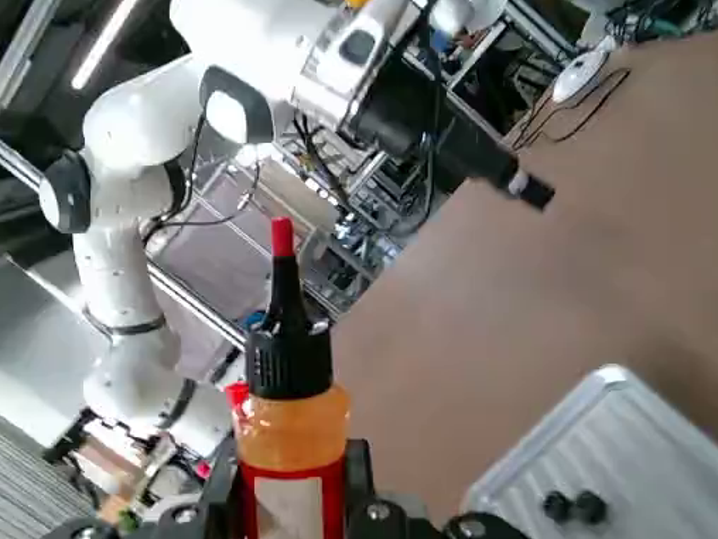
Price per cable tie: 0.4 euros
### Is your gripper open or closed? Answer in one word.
Closed

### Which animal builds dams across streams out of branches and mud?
The beaver builds dams out of branches and mud.

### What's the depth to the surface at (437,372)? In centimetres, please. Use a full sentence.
From where the picture was taken, the surface at (437,372) is about 79.5 cm away.

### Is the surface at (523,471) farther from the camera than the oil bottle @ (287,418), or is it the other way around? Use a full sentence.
Of the surface at (523,471) and the oil bottle @ (287,418), the one with the larger depth is the surface at (523,471).

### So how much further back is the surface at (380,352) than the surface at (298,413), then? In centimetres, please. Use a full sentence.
The extra depth of the surface at (380,352) over the surface at (298,413) is 94.3 cm.

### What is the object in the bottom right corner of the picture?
It is a grey, ribbed tray with two small black items in it.

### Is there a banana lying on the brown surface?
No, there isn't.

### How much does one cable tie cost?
One cable tie costs 0.4 euros.

